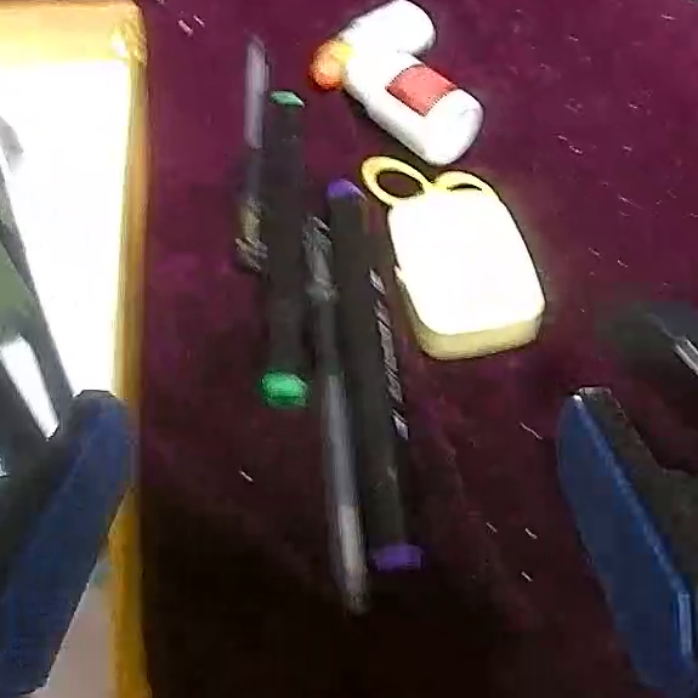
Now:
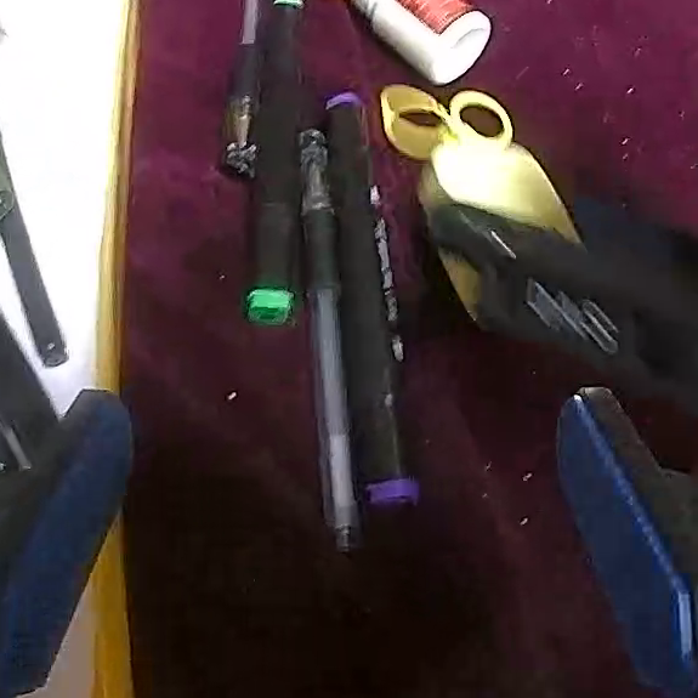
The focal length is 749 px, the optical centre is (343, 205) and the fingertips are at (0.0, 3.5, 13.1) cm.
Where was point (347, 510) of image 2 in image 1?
[358, 577]
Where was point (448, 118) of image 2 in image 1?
[429, 186]
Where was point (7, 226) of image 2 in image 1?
[33, 331]
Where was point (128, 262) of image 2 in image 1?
[144, 358]
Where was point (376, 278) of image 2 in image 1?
[378, 358]
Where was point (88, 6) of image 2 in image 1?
[95, 118]
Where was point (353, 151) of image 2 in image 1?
[354, 237]
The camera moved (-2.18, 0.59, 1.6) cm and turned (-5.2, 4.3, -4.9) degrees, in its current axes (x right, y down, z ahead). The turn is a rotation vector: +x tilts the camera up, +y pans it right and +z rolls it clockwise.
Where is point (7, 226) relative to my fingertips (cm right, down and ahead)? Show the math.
Match in image 1: (33, 331)
Lens distortion: noticeable, but triangulation still works here
Without the rotation = (33, 331) rotated by (5.2, -4.3, 4.9) degrees = (-39, 235)
Shift in x = -39 - 7 = -46 px
Pixels from centre = -39 - 343 = -382 px
Depth = (focal length * move right - pixels from centre * move ahead) / shift = (749 * (-2.18) - (-382) * 1.6) / (-46) = (-1632.82 - (-611.2)) / (-46) = -1021.62 / (-46) = 22.2 cm
Right of the camera ~ -10.7 cm
Down from the camera ~ 0.7 cm
Offset = (right, down, depth) - fingertips = (-10.7, 0.7, 22.2) - (0.0, 3.5, 13.1) = (-10.7, -2.8, 9.1) cm
Is that point where the fingertips would close? no
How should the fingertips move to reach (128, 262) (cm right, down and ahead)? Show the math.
Match in image 1: (144, 358)
Lens distortion: small
Without the rotation = (144, 358) rotated by (5.2, -4.3, 4.9) degrees = (76, 271)
Shift in x = 76 - 128 = -52 px
Pixels from centre = 76 - 343 = -267 px
Depth = (focal length * move right - pixels from centre * move ahead) / shift = (749 * (-2.18) - (-267) * 1.6) / (-52) = (-1632.82 - (-427.2)) / (-52) = -1205.62 / (-52) = 23.2 cm
Right of the camera ~ -6.9 cm
Down from the camera ~ 1.8 cm
Offset = (right, down, depth) - fingertips = (-6.9, 1.8, 23.2) - (0.0, 3.5, 13.1) = (-6.9, -1.7, 10.1) cm
Is that point where the fingertips would close? no
